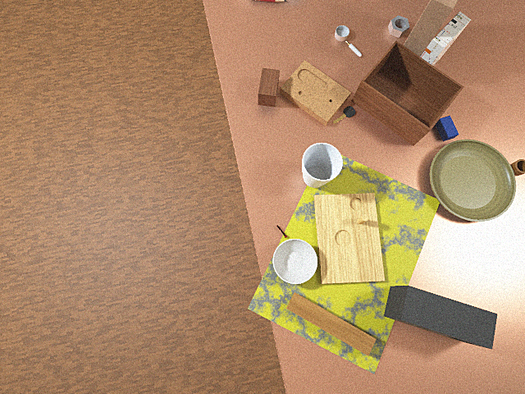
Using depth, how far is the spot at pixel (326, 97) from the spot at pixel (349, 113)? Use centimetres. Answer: 6.0 centimeters
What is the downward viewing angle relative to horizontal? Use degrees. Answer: 76 deg
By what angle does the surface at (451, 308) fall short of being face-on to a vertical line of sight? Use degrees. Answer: 0 deg
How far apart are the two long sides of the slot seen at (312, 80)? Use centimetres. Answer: 3.1 centimeters
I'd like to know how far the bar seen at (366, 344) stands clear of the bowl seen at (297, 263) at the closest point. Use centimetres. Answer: 1.7 centimeters
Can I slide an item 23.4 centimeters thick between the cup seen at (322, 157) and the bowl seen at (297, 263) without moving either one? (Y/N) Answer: N
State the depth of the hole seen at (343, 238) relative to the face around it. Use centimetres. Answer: 0.5 centimeters
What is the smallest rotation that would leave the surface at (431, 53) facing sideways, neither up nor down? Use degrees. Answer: 0 deg
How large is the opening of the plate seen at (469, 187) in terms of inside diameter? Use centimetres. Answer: 16.6 centimeters
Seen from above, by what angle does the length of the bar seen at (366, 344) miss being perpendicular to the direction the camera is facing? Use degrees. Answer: 29 deg
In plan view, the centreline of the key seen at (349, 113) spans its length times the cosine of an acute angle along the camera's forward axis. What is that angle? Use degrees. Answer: 50 deg
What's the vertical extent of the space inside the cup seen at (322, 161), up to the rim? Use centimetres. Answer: 9.0 centimeters
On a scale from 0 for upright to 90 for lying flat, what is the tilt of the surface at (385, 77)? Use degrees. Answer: 90 deg
